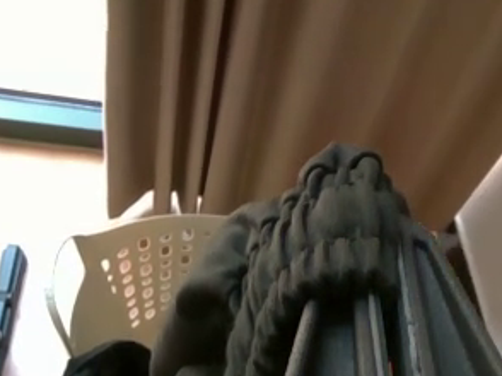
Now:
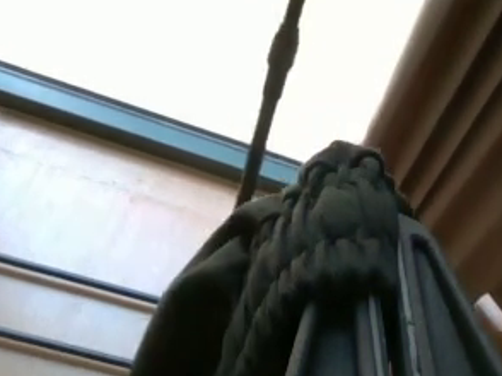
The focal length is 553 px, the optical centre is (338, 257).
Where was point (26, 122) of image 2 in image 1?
out of view
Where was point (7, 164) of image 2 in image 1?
out of view
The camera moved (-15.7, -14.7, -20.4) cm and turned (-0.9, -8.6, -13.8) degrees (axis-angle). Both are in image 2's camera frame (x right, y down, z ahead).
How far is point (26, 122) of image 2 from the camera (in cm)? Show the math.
Same point in image 1: out of view, so can't triangulate
Depth ≈ 158.1 cm
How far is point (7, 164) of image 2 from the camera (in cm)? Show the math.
Same point in image 1: out of view, so can't triangulate
Depth ≈ 148.0 cm
